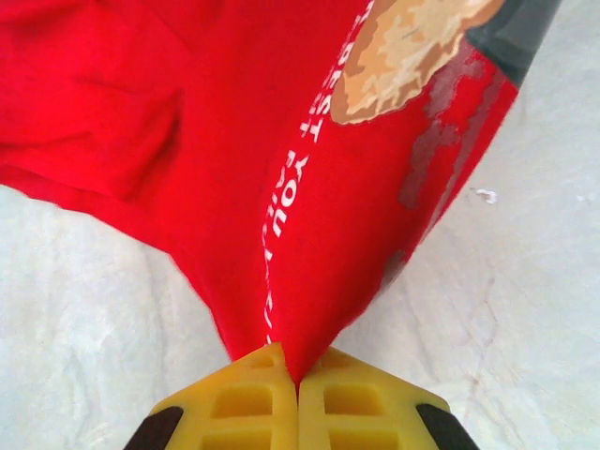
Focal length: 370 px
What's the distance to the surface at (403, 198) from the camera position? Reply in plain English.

In camera coordinates, the surface at (403, 198) has a depth of 6.5 cm.

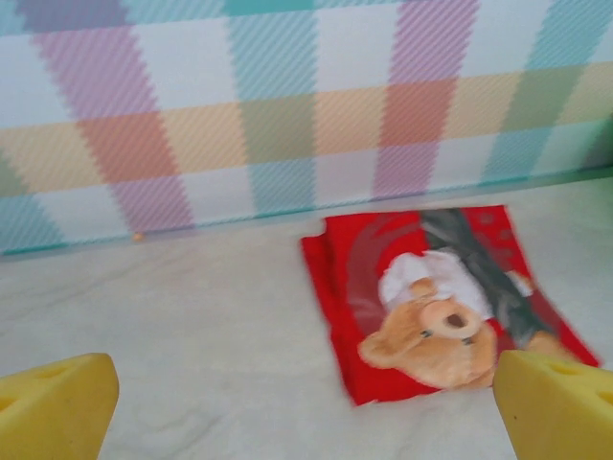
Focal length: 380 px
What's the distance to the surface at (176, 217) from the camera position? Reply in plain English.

In camera coordinates, the surface at (176, 217) has a depth of 51.9 cm.

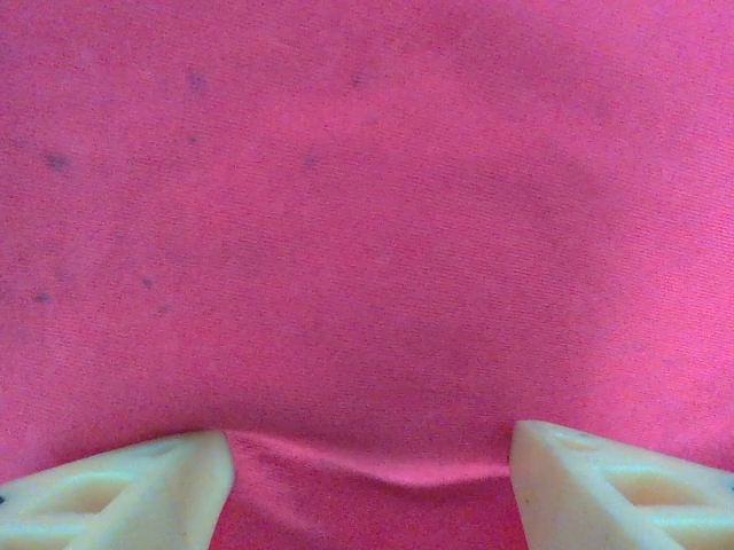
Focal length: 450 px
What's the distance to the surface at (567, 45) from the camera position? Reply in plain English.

In camera coordinates, the surface at (567, 45) has a depth of 7.5 cm.

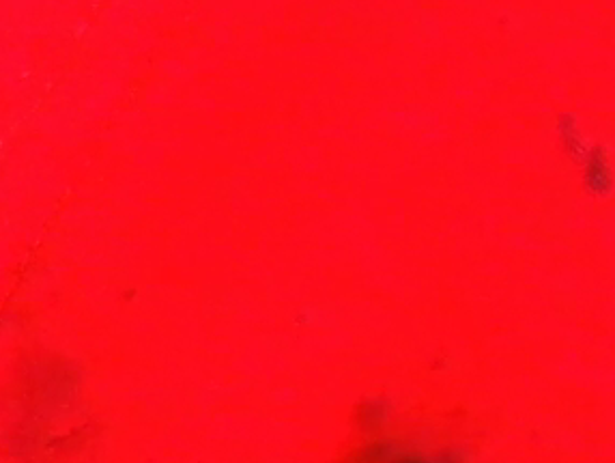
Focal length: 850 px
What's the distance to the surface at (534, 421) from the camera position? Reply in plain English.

In camera coordinates, the surface at (534, 421) has a depth of 8.3 cm.

